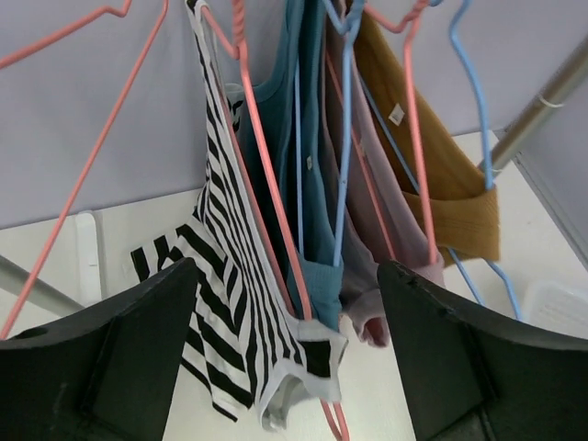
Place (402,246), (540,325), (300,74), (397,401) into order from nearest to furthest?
(402,246) < (300,74) < (397,401) < (540,325)

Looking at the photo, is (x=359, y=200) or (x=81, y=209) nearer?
(x=359, y=200)

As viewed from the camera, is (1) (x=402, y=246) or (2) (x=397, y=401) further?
(2) (x=397, y=401)

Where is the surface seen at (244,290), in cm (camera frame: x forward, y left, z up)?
(43.0, 6.0, -8.0)

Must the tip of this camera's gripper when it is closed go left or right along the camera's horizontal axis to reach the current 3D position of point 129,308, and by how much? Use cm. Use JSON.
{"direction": "left", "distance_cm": 4.1}

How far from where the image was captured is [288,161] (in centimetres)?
36.0

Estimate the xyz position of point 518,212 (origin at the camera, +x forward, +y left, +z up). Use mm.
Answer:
(663, -417, 21)

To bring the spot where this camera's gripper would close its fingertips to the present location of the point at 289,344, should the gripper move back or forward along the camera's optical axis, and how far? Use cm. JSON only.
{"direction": "forward", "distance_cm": 10.3}

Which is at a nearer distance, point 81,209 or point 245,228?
point 245,228

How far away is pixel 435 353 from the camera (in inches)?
3.79

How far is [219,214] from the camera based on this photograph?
0.433m

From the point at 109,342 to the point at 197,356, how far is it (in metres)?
0.476

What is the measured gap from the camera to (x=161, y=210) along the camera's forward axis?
0.617 meters

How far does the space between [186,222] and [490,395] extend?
57.8 cm

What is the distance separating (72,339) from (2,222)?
0.666 metres

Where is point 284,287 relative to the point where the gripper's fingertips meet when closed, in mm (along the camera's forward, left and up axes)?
(75, 5, -20)

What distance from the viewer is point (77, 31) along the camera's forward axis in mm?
351

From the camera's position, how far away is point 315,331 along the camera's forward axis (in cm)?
20.3

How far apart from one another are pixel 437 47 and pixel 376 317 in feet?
1.314

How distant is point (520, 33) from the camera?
21.11 inches

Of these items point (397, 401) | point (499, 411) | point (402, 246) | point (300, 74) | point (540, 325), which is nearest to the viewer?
point (499, 411)

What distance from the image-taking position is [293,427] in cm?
48.0

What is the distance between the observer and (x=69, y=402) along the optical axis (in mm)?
66

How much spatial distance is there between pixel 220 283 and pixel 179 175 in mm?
197

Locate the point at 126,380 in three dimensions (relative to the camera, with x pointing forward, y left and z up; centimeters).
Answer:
(8.7, 4.2, -3.9)

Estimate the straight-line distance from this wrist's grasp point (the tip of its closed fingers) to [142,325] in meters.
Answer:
0.066

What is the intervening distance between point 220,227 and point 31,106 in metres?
0.255
